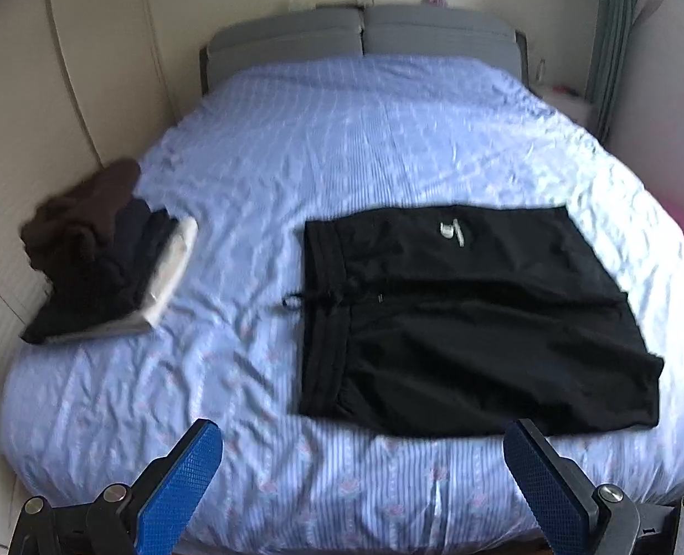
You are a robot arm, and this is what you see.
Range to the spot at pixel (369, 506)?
Maybe 33.0 centimetres.
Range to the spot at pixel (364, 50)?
Maybe 156.1 centimetres.
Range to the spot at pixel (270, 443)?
Maybe 37.9 centimetres.
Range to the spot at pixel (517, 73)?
Maybe 151.8 centimetres.
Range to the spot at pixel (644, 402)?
Maybe 31.9 centimetres.
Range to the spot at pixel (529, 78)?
Maybe 176.7 centimetres.
